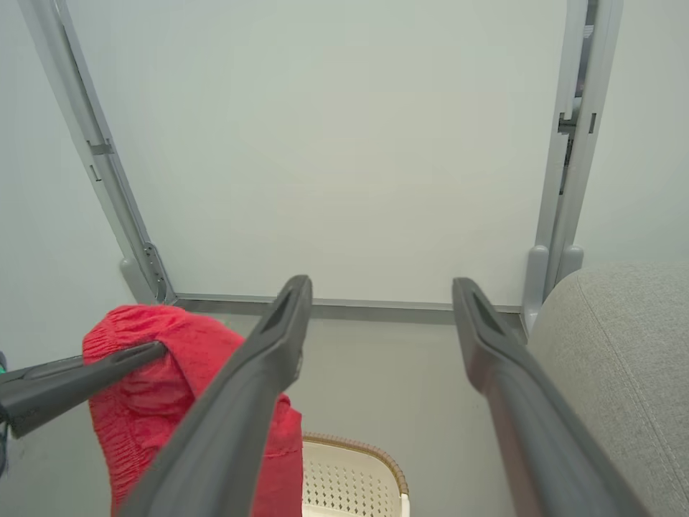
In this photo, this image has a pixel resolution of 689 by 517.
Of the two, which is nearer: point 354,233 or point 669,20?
point 669,20

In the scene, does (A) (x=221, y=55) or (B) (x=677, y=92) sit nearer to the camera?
(B) (x=677, y=92)

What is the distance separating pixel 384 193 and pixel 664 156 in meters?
0.508

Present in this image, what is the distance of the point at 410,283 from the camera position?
32.01 inches

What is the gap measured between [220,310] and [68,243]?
0.408 metres

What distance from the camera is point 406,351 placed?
0.790 meters

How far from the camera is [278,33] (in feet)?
2.084

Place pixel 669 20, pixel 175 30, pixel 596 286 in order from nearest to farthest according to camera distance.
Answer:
pixel 596 286 → pixel 669 20 → pixel 175 30

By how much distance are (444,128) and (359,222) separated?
0.257 metres

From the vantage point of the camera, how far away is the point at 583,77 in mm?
557

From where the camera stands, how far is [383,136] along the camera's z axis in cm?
67.6

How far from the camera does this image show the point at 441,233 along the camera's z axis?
0.738m

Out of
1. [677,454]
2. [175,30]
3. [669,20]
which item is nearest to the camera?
[677,454]

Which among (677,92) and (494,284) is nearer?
(677,92)

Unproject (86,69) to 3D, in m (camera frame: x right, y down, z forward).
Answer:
(-0.540, -0.397, 0.749)

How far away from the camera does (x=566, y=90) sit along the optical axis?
0.569 m

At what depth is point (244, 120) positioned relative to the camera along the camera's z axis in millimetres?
726

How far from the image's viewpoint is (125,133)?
0.803 meters

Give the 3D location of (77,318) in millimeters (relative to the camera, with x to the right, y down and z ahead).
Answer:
(-535, 121, 732)

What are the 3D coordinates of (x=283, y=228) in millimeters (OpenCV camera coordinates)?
(-139, -69, 826)

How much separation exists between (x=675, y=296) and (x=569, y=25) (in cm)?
45.6

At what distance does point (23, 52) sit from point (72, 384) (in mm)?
696

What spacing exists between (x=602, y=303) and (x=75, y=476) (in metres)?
0.881
